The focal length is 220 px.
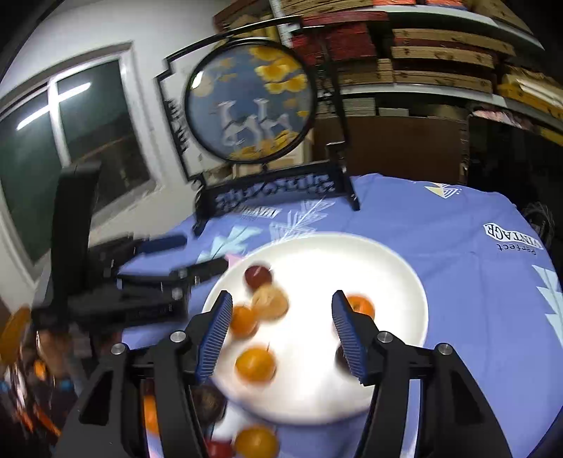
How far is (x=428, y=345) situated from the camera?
0.17m

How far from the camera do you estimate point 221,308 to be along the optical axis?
102 mm

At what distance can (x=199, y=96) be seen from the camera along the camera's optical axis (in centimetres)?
38.5

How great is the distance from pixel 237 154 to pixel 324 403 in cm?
48.2

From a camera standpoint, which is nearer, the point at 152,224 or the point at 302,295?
the point at 302,295

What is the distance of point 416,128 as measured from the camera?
79.4 cm

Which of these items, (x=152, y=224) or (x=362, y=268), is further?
(x=152, y=224)

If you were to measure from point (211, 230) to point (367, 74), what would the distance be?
1030 mm

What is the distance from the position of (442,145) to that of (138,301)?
1.17 meters

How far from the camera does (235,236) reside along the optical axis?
1.461 ft

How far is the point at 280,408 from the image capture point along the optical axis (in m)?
0.14

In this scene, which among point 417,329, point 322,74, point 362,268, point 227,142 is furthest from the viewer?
point 227,142

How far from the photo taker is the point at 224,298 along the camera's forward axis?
111mm

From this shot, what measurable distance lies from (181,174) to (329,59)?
4.107 feet

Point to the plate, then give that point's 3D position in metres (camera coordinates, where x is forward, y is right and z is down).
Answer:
(387, 264), at (0.255, 0.134, 0.032)

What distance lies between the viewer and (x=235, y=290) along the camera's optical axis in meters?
0.28

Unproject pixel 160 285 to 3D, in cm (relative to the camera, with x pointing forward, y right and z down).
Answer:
(12.4, -8.1, 3.0)

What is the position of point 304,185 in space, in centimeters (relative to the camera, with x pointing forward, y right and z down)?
(49.9, 5.0, -12.9)
